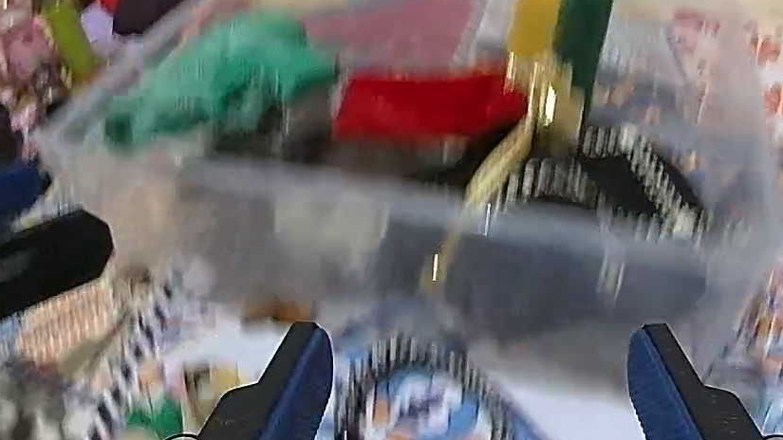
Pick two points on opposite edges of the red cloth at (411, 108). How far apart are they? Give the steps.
True size: about 6.2 cm
Endpoints: (336, 109), (524, 107)
Size in the image = sqrt((524 - 336)^2 + (109 - 107)^2) = 188 px
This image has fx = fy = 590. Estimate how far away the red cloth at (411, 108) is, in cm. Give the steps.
Distance from the camera = focal length * true size / size in the image = 590 * 6.2 / 188 = 19.5 cm
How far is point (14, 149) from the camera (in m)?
0.640
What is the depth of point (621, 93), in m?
0.326
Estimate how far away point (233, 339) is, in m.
0.208
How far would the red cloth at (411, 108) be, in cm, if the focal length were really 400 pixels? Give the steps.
Distance from the camera = focal length * true size / size in the image = 400 * 6.2 / 188 = 13.2 cm
